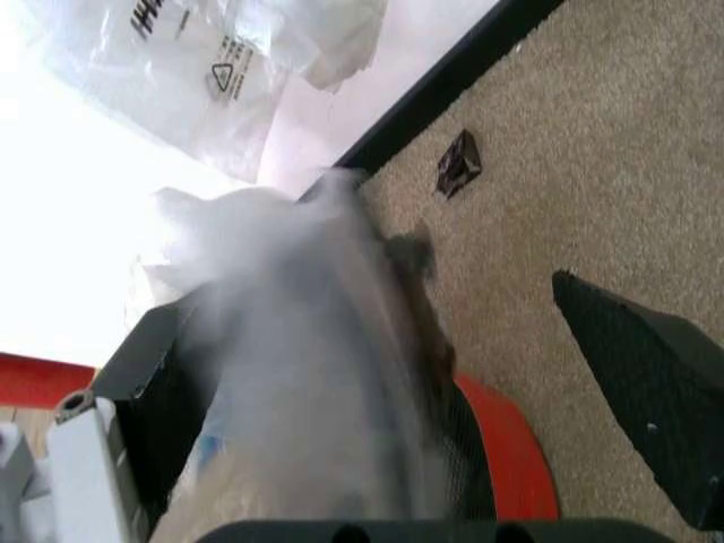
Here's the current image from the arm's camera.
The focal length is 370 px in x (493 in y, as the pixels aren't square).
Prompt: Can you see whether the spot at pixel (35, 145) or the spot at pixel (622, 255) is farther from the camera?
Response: the spot at pixel (35, 145)

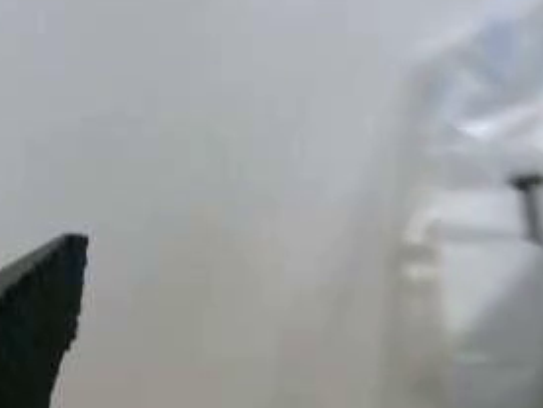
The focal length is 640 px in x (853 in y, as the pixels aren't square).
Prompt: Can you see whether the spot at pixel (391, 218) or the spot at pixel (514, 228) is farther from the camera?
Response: the spot at pixel (391, 218)

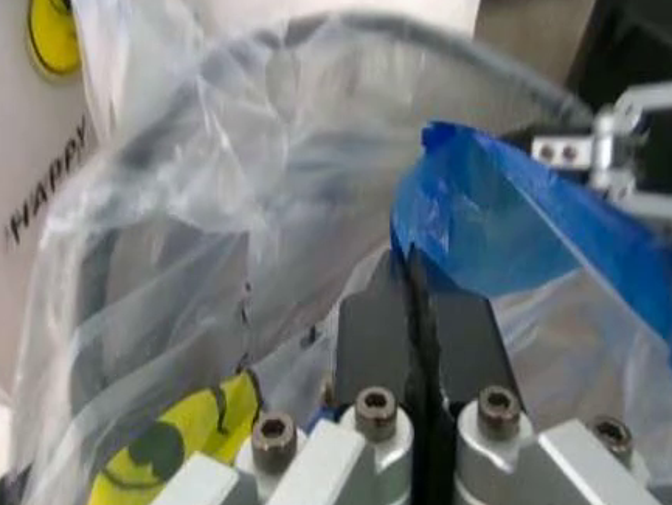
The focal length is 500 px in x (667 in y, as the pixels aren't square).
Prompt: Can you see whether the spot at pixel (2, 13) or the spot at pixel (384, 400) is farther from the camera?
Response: the spot at pixel (2, 13)

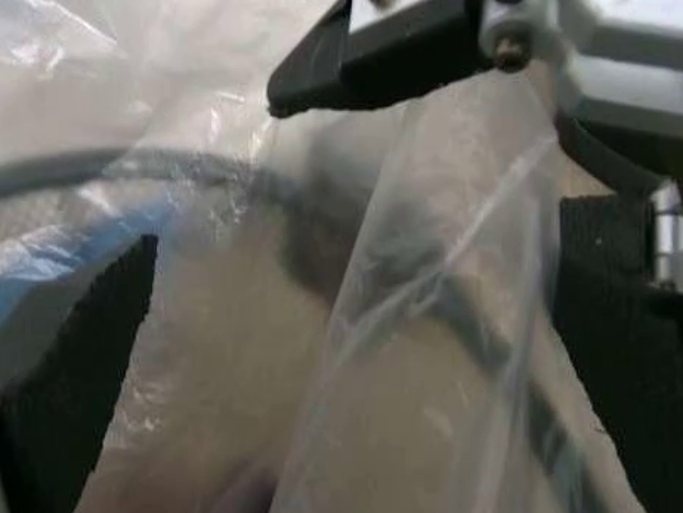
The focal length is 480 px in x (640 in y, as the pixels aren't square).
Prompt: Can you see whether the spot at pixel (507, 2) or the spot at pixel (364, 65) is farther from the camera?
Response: the spot at pixel (364, 65)

